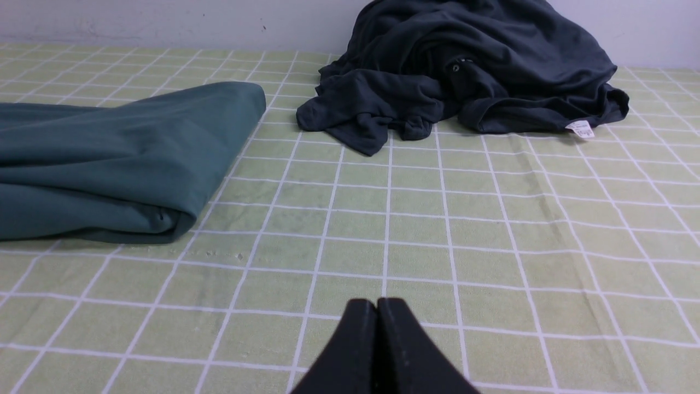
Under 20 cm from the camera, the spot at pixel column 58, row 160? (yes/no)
no
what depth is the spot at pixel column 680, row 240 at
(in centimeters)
38.6 cm
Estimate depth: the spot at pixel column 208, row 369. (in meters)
0.274 m
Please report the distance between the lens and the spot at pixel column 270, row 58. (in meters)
0.715 m
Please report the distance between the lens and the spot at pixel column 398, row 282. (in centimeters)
33.6 cm
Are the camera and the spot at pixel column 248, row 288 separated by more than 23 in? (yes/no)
no
